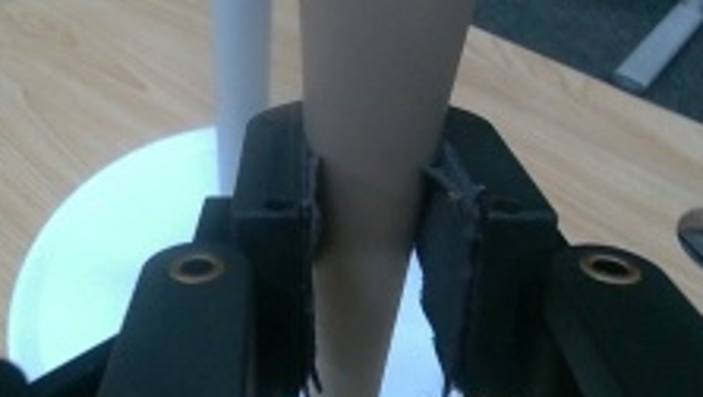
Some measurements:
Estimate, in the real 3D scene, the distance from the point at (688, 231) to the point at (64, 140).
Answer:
0.350 m
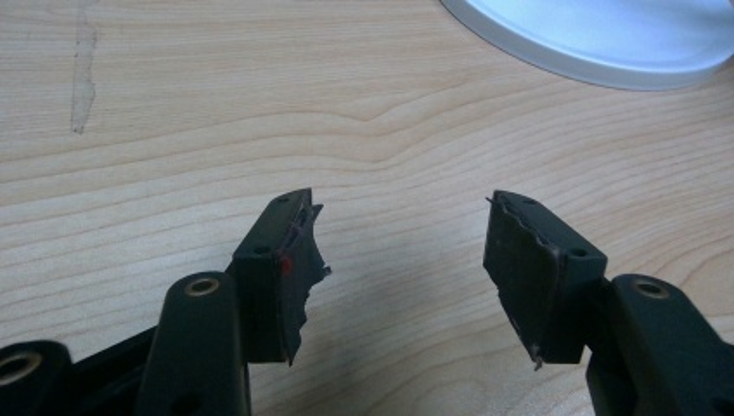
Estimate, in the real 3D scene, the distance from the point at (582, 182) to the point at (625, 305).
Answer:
0.124 m
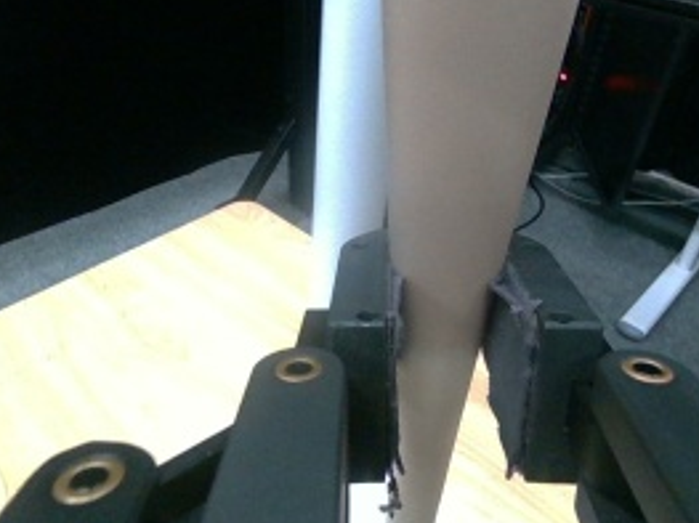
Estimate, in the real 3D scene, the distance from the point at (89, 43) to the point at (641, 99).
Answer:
1.433 m
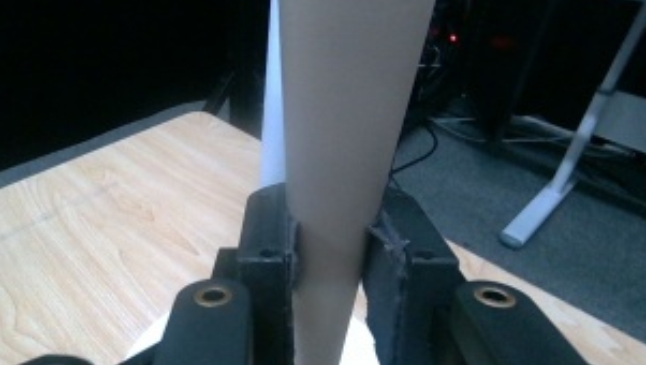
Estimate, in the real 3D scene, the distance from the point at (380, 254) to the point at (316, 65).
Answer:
0.036 m
